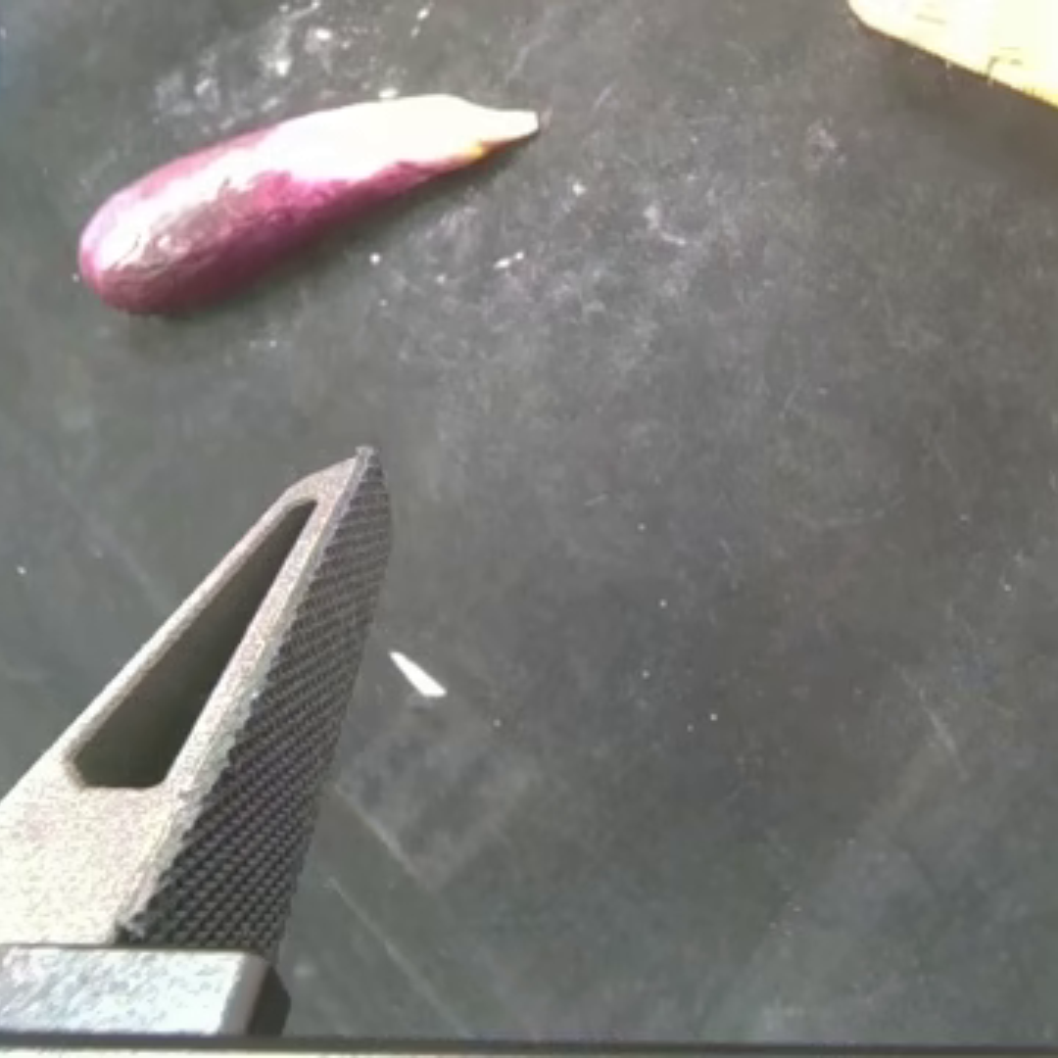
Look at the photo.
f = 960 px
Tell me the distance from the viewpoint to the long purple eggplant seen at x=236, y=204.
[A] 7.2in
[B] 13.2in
[B]
